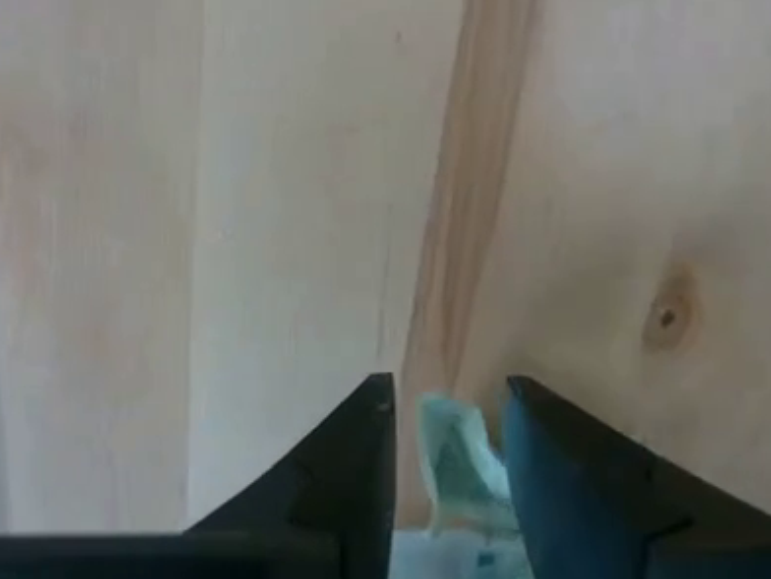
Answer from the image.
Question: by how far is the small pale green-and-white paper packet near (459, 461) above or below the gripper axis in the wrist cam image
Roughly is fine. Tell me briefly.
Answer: Just 22 millimeters down.

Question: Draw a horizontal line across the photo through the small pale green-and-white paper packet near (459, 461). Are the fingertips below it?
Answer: No.

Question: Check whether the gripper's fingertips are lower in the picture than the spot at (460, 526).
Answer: No.

